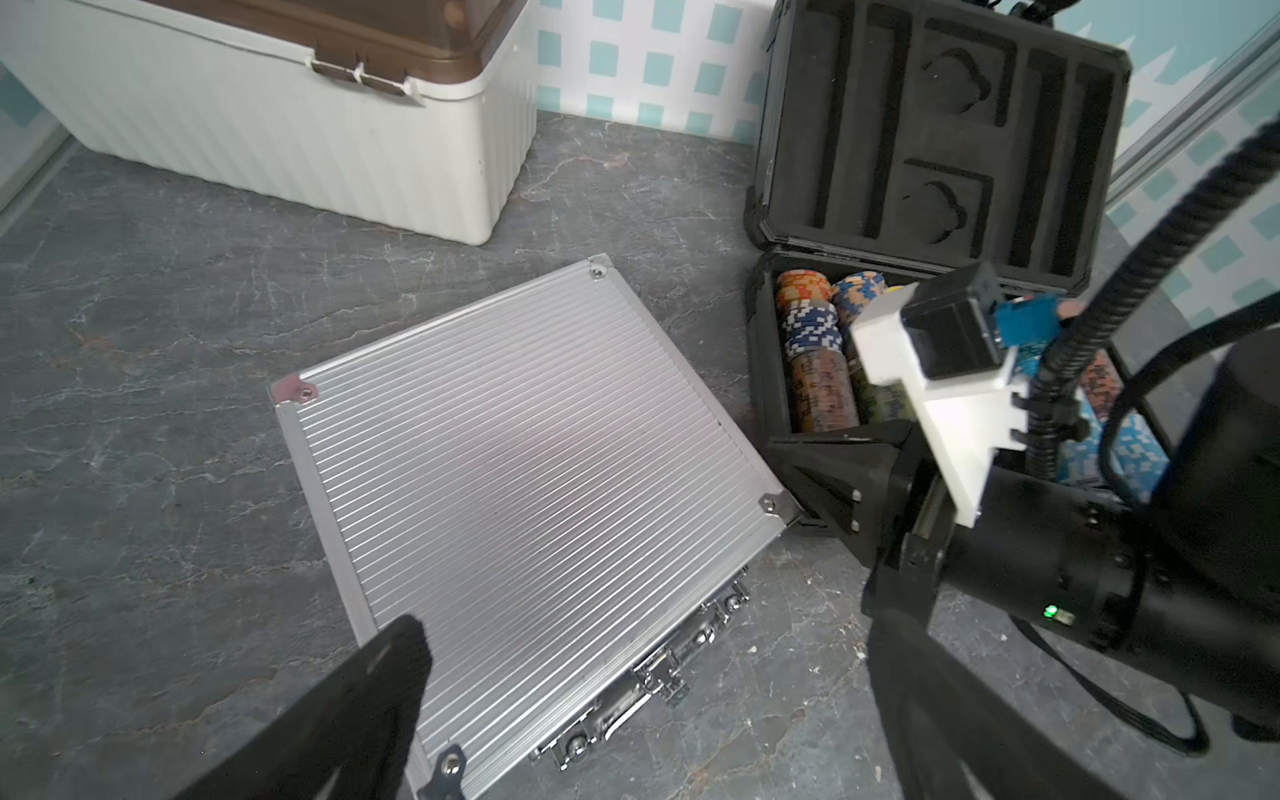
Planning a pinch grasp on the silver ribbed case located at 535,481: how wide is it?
0.209 metres
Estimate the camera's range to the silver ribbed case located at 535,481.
0.230 metres
